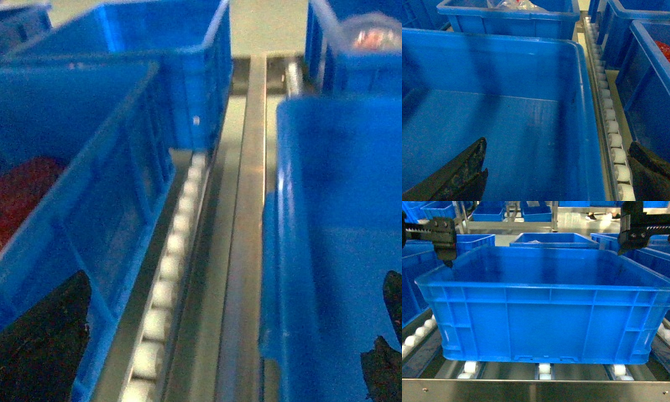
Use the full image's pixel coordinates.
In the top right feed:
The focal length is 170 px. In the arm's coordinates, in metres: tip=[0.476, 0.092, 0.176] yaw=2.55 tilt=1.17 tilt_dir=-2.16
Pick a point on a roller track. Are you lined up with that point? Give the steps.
Roller track: pixel (609, 126)
Where the gripper would land if lowered straight down: (545, 198)
Gap right in the picture ≈ 0.153 m
Gap up in the picture ≈ 0.157 m
Picture right, in the arm's axes = (cos(yaw), sin(yaw)) = (cos(2.55), sin(2.55)) = (-0.830, 0.558)
Picture up, in the arm's axes = (-sin(yaw), cos(yaw)) = (-0.558, -0.830)
Move = gap right · picture right + gap up · picture up = 0.153 · (-0.830, 0.558) + 0.157 · (-0.558, -0.830) = (-0.215, -0.045) m
Target = tip + move = (0.476, 0.092) + (-0.215, -0.045) = (0.261, 0.047) m
Distance to move = √((-0.215)² + (-0.045)²) = 0.220 m
Lined up (within 0.02 m)? 0.220 ≥ 0.02, so no
